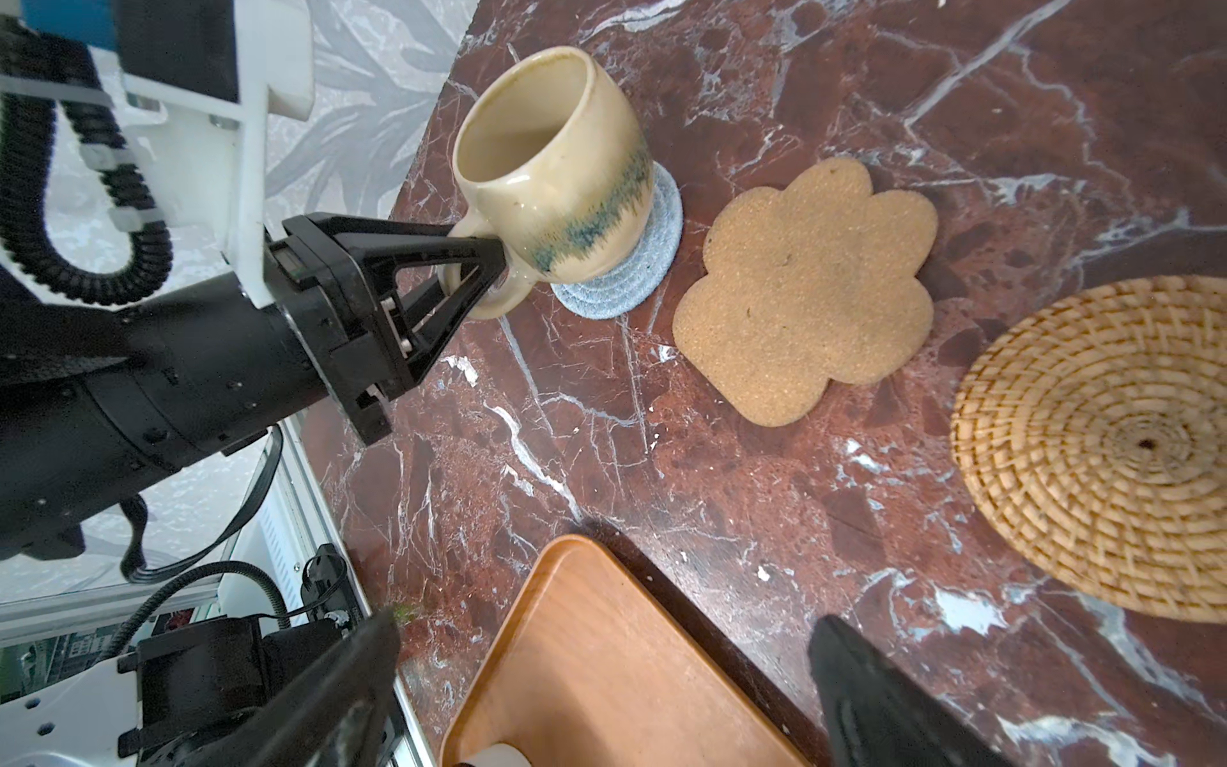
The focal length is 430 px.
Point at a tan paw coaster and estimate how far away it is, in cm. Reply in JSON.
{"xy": [807, 307], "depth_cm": 21.3}
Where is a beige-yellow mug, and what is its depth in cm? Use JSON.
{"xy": [551, 161], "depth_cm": 19.1}
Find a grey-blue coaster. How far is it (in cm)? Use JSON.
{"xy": [611, 294], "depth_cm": 28.1}
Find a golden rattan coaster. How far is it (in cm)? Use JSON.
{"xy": [1088, 427], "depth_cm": 15.6}
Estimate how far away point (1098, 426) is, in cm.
15.5
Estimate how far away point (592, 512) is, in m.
0.28
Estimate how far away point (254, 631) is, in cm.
34.7
